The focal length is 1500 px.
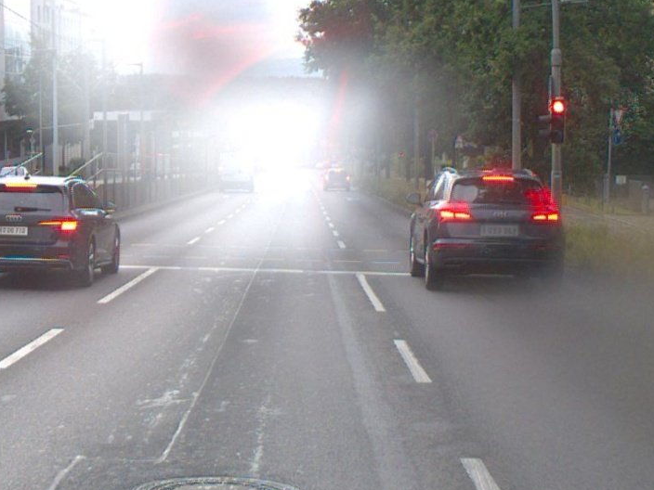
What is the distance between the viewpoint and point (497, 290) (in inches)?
812

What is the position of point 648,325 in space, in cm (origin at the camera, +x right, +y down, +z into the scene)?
(344, 81, 1668)

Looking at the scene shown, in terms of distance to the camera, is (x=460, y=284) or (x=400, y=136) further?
(x=400, y=136)

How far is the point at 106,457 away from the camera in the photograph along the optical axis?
321 inches

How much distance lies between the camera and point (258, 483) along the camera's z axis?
305 inches

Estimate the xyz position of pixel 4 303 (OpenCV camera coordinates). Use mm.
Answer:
(-3714, 648, 17078)

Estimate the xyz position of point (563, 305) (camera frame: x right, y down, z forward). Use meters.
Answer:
(2.85, 0.70, 18.69)

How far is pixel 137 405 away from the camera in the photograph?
9825mm

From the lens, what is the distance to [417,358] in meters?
12.9

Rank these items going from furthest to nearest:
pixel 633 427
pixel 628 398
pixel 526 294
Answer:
1. pixel 526 294
2. pixel 628 398
3. pixel 633 427

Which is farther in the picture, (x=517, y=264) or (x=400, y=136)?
(x=400, y=136)

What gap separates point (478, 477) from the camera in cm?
791

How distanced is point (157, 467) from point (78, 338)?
587 centimetres

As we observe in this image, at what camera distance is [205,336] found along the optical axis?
14162 millimetres

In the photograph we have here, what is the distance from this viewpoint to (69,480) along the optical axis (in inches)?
294

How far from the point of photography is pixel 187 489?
739cm

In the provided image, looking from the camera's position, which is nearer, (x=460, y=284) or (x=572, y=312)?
(x=572, y=312)

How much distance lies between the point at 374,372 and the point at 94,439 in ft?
11.8

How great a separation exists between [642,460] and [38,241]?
11.8 metres

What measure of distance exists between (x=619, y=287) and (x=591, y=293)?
718mm

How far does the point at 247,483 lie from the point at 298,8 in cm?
6103

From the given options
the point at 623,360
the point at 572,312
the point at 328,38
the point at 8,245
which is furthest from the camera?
the point at 328,38

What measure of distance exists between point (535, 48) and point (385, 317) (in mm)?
17737
